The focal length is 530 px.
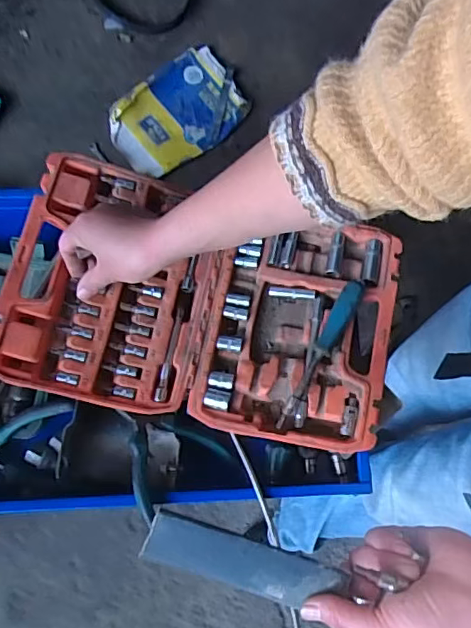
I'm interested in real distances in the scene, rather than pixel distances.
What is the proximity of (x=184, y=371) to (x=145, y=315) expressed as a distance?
2.73 inches

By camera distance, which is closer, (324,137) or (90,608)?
(324,137)

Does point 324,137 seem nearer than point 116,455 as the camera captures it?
Yes

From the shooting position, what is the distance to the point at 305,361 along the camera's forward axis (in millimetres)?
549

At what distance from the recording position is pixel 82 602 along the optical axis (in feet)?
3.665

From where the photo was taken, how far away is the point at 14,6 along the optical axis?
1308 mm

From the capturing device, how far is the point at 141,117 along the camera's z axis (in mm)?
1316

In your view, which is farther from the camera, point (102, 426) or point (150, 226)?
point (102, 426)

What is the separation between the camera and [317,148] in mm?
335

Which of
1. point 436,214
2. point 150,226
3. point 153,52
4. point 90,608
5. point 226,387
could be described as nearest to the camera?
point 436,214

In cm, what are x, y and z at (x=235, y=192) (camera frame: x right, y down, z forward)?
(0.0, -8.7, 39.2)

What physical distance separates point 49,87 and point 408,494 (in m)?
1.188

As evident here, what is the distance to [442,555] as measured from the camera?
0.330 m

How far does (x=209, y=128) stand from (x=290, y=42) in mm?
398

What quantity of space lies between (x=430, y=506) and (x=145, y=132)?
1.049 metres

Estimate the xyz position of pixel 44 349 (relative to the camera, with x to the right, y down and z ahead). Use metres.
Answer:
(-0.182, 0.034, 0.520)

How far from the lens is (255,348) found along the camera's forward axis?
1.856 ft

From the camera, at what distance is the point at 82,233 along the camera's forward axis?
48.2 cm

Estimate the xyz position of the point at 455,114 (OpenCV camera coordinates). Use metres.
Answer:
(0.112, -0.101, 0.271)

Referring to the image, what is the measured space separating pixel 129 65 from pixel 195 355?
1035 mm

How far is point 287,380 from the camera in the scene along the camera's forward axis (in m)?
0.548

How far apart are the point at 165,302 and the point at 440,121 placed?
0.345 meters

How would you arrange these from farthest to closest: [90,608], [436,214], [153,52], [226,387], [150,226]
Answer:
1. [153,52]
2. [90,608]
3. [226,387]
4. [150,226]
5. [436,214]
